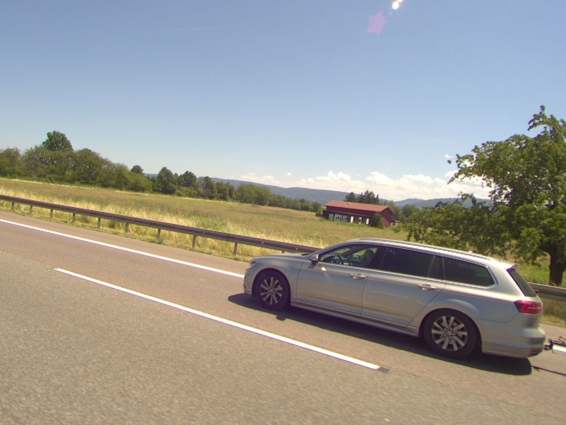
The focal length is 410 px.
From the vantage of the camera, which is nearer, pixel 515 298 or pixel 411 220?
pixel 515 298

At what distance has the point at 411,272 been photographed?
6248 millimetres

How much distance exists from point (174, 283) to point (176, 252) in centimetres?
604

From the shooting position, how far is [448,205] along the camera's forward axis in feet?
77.4

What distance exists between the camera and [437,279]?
575 cm

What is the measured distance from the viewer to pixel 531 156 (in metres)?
18.9

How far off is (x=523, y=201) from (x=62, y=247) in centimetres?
1791

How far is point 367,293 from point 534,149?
18.7m

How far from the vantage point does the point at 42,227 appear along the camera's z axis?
16.1 meters

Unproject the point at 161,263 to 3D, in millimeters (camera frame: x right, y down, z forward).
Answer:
(-3281, 1321, 10728)

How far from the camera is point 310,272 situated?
6559 millimetres

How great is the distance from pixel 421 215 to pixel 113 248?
1812cm

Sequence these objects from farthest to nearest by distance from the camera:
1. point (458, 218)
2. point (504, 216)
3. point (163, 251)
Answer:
point (458, 218)
point (504, 216)
point (163, 251)

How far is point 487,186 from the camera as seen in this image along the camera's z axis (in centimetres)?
1950

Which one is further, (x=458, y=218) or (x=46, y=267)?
(x=458, y=218)

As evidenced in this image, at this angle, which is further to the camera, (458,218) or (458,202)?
(458,202)

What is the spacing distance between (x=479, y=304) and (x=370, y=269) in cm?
150

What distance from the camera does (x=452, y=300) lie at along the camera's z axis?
559 cm

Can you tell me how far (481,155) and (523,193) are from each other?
271cm

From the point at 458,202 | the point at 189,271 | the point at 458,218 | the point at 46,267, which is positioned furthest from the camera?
the point at 458,202

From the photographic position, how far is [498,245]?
21.0 metres

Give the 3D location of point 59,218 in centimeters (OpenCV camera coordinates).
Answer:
(-1308, 32, 2306)

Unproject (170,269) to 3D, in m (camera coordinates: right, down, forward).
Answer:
(-2.76, 1.35, 9.82)
